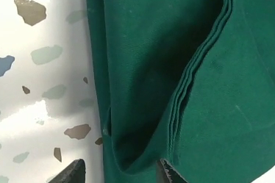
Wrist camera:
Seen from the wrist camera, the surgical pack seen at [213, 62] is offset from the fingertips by 56 millimetres to the right.
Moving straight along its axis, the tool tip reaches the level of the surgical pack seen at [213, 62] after 63 millimetres.
